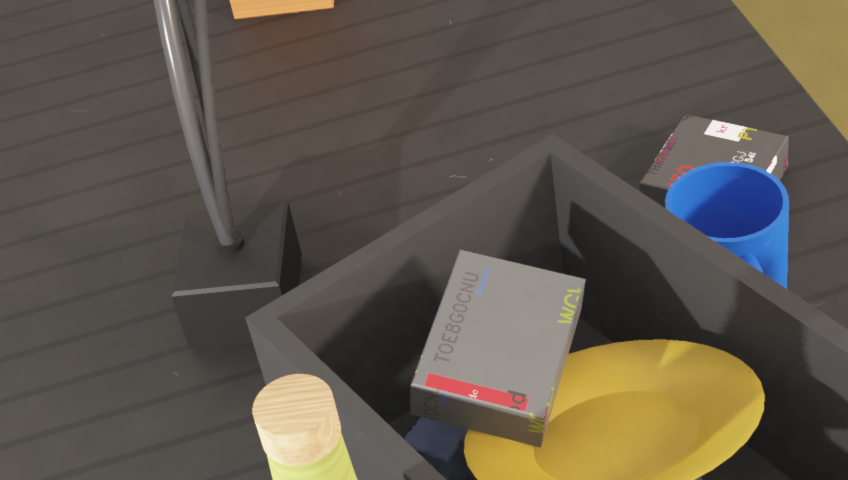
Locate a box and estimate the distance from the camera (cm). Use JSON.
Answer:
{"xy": [498, 348], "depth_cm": 74.4}

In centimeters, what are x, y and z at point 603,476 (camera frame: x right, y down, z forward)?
(8.2, 10.7, 70.5)

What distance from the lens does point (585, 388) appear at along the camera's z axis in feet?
2.536

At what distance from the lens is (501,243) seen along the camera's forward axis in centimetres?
84.4

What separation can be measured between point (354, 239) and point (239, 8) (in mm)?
285

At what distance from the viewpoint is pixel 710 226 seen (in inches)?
35.34

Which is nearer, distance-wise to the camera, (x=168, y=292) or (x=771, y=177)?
(x=771, y=177)

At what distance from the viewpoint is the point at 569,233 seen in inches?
33.88

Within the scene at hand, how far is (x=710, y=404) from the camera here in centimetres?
72.9

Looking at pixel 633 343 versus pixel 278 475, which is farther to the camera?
pixel 633 343

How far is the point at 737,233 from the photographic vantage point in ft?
2.951

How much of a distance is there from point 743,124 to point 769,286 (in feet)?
0.988

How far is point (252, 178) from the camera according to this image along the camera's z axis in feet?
3.431

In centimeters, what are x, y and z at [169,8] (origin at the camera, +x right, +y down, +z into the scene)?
(-13.8, -12.6, 84.3)

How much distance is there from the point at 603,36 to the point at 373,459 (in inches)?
19.49

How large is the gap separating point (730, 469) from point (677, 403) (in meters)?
0.082

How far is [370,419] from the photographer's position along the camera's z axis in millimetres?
707

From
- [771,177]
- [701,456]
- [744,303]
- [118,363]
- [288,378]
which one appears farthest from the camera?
[118,363]
